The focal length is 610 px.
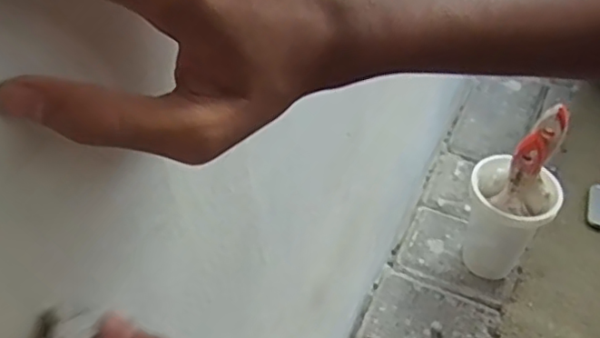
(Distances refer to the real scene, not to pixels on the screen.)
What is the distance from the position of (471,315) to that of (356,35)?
20.66 inches

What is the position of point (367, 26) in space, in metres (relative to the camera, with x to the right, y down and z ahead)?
(0.025, -0.053, 0.224)

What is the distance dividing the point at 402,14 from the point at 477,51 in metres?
0.04

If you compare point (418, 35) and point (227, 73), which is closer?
point (227, 73)

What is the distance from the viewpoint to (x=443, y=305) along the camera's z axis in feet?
2.25

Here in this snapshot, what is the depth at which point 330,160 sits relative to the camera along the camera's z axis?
0.48 metres

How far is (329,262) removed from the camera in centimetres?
54.5

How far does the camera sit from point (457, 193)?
800 millimetres

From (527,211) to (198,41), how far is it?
0.52 m

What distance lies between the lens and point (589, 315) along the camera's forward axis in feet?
2.22

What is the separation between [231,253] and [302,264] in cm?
14.5

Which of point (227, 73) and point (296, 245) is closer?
point (227, 73)

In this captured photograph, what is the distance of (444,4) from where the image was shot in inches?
9.38

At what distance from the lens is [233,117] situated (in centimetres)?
19.9

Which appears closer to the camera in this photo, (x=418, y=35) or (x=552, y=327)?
(x=418, y=35)

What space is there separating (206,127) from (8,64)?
0.202ft

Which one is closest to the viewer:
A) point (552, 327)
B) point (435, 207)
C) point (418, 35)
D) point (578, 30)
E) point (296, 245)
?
point (418, 35)

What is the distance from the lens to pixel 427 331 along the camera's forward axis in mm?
664

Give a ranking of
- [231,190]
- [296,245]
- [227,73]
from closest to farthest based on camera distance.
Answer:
[227,73]
[231,190]
[296,245]

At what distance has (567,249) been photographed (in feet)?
2.42

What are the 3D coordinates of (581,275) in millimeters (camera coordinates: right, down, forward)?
(326, 123, 715)

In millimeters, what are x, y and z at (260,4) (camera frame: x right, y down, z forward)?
(-13, -53, 193)

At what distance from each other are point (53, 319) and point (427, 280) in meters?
0.55
